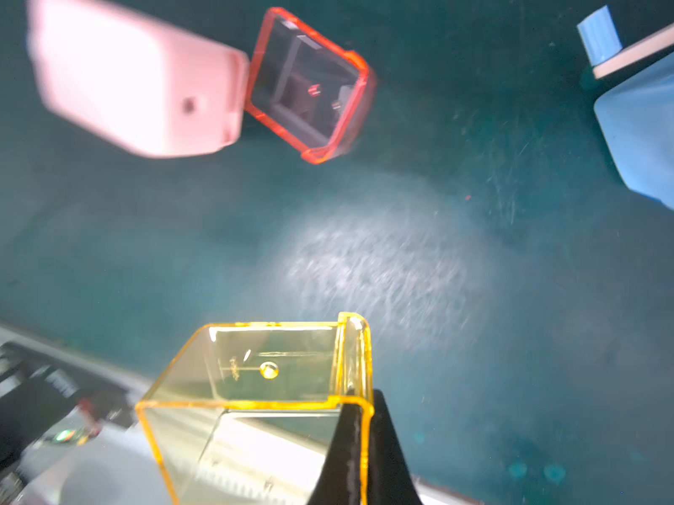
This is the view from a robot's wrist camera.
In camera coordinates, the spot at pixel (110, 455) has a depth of 46.3 centimeters.
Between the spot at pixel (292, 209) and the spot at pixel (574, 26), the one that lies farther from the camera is the spot at pixel (292, 209).
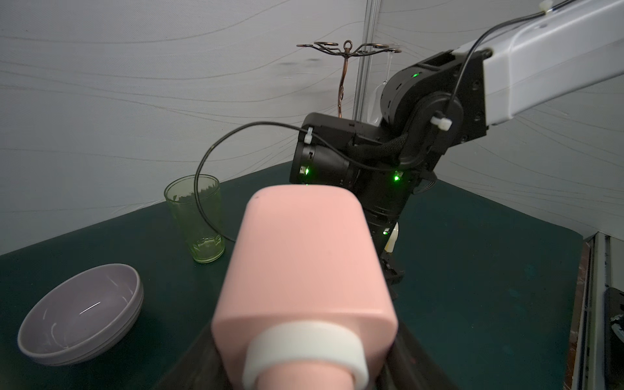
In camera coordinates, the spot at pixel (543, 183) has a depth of 55.6 centimeters.
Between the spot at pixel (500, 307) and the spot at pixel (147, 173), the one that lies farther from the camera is the spot at pixel (147, 173).
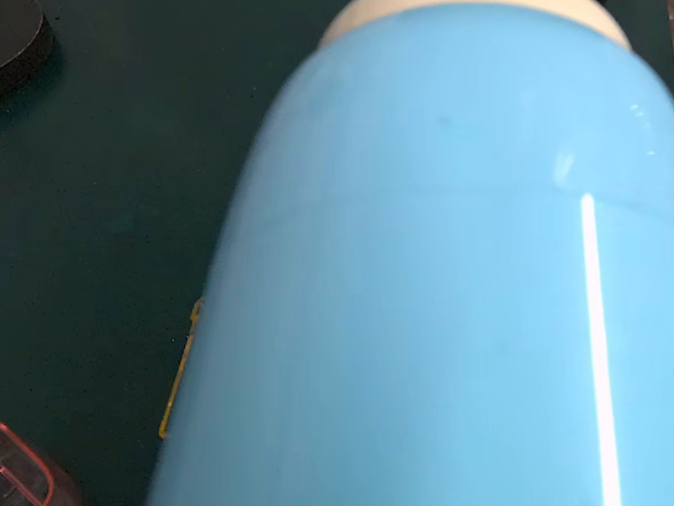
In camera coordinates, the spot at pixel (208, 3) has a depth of 49.6 centimeters.
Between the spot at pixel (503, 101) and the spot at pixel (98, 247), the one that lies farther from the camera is the spot at pixel (98, 247).
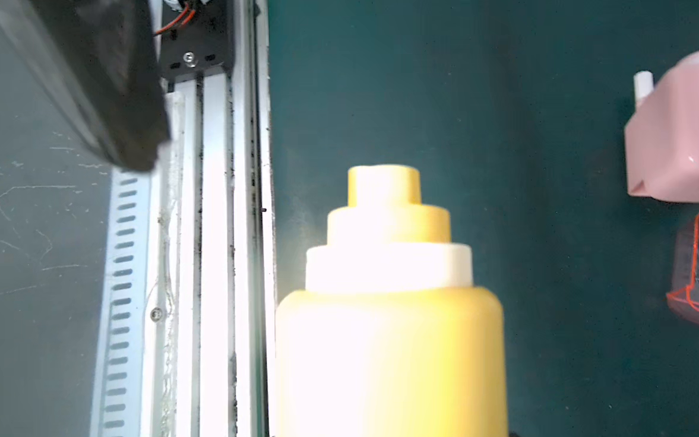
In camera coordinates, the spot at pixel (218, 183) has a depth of 36.1 centimeters.
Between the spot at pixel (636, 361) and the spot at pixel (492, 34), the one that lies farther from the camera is the spot at pixel (492, 34).
